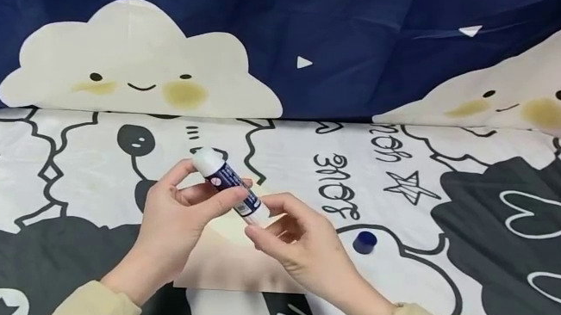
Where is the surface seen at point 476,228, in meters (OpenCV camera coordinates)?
(0.276, 0.112, 0.633)

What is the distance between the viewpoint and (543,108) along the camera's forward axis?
776 millimetres

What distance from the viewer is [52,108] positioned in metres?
0.704

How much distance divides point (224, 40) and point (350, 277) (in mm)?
396

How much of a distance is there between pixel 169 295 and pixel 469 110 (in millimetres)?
621

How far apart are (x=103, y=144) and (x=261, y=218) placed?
1.300 feet

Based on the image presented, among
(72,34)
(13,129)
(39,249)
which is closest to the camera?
(39,249)

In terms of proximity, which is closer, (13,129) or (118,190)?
(118,190)

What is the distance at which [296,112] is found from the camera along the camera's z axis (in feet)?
2.338

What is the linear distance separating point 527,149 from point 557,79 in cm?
13.5

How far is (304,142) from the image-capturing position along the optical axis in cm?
72.1

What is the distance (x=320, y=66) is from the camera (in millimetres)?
638

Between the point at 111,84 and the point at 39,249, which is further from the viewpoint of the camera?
the point at 111,84

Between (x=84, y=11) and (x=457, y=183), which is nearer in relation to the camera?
(x=84, y=11)

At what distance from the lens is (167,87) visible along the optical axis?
663 millimetres

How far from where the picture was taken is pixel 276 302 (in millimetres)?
502

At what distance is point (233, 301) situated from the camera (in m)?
0.494

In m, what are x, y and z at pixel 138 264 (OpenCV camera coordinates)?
(-0.116, 0.097, 0.328)

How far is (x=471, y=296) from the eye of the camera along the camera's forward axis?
0.551 metres

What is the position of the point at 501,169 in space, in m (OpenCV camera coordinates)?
(0.361, 0.021, 0.732)

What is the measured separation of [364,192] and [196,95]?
322 mm

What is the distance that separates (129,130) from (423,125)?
0.535m

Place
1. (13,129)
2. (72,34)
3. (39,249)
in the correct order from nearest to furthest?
1. (39,249)
2. (72,34)
3. (13,129)
